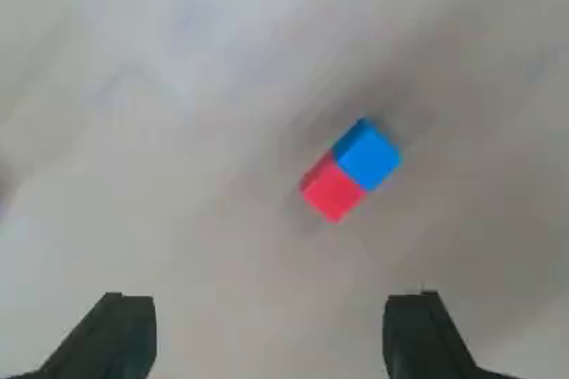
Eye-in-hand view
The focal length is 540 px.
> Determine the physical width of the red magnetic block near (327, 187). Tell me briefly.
Just about 4.1 centimetres.
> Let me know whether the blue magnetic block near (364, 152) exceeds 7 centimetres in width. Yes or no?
No
